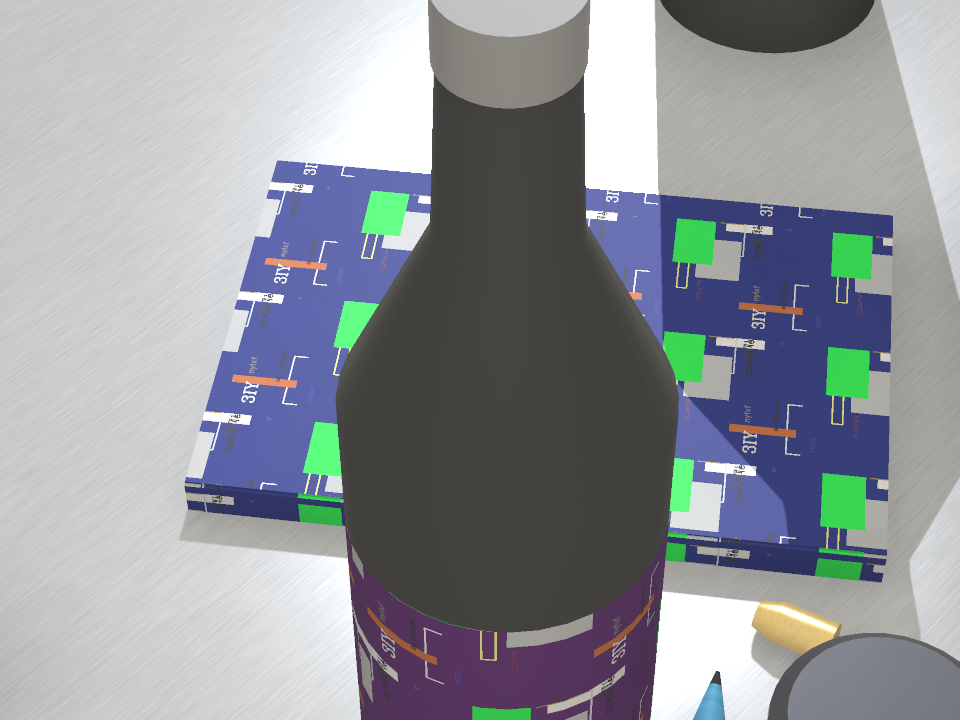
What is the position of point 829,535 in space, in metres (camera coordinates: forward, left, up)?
(0.684, -0.107, -0.054)

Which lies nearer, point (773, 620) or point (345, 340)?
point (773, 620)

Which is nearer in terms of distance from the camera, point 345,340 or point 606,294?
point 606,294

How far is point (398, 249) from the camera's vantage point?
767mm

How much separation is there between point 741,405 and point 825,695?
225mm

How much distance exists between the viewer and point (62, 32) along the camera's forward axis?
0.866 m

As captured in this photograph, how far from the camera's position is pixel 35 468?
2.363ft

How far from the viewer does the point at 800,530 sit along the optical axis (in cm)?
68.5

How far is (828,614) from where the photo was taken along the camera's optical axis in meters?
0.680

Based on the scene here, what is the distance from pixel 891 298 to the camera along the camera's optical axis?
0.750 meters

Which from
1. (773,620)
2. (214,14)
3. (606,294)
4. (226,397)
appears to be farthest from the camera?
(214,14)

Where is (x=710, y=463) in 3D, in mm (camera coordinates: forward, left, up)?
(703, -73, -33)

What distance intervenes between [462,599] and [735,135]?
0.376 meters

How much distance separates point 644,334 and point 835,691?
0.312 ft

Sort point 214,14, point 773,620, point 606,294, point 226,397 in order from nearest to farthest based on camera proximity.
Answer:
point 606,294 → point 773,620 → point 226,397 → point 214,14

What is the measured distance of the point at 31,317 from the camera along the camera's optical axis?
76.5 cm

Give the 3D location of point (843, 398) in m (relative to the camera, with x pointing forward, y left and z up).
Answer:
(0.721, -0.118, -0.012)

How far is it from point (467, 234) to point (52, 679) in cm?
28.7

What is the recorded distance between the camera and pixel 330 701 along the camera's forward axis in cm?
66.0

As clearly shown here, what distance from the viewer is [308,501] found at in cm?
69.6

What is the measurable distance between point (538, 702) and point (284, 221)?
0.301 meters

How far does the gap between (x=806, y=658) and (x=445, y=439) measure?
0.109 metres
